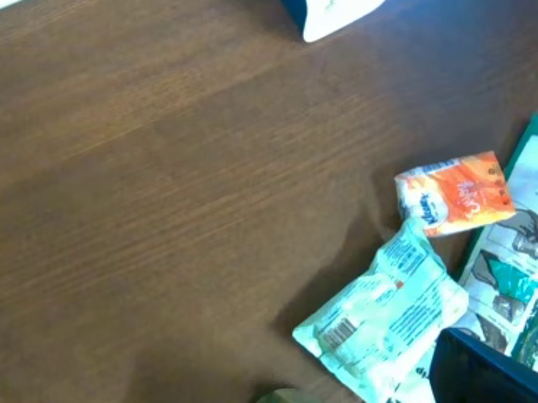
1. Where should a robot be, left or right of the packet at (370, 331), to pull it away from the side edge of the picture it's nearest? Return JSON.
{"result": "left"}
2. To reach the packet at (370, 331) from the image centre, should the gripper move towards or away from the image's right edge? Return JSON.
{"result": "towards"}
